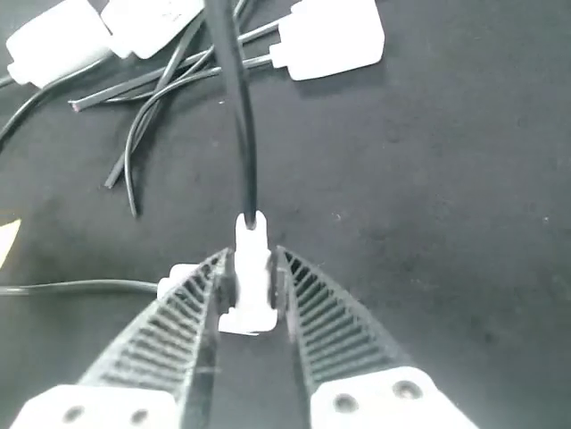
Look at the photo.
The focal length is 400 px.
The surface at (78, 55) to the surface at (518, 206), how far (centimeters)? 23.4 cm.
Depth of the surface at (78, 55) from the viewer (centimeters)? 21.4 cm.
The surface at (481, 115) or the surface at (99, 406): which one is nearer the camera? The surface at (99, 406).
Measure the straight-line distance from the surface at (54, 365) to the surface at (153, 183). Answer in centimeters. 10.5 cm.
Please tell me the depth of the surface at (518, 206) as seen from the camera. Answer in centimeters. 19.2 cm.
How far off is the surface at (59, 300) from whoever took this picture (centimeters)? 21.3 cm.
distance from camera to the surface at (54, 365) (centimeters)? 20.7 cm.
